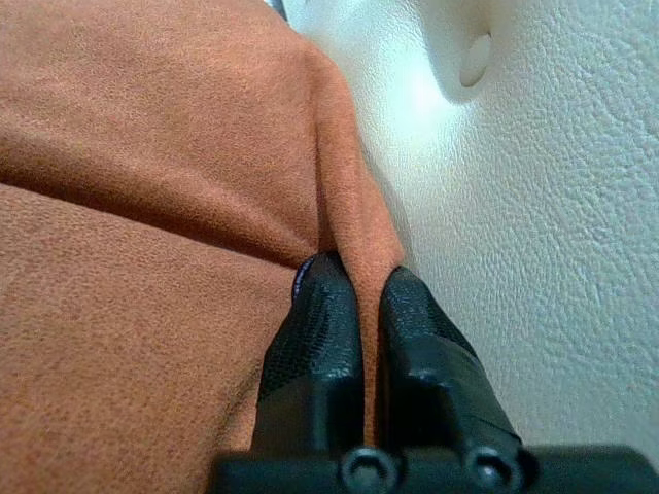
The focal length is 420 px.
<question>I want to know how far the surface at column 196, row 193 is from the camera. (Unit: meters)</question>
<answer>0.08 meters</answer>
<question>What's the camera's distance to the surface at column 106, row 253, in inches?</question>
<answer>3 inches</answer>
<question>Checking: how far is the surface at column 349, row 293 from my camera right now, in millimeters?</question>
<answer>75 millimeters</answer>
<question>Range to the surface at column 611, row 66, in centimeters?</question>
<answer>9 centimeters</answer>
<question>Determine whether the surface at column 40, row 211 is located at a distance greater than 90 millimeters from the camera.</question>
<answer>nope</answer>
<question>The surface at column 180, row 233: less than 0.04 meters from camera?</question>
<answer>nope</answer>
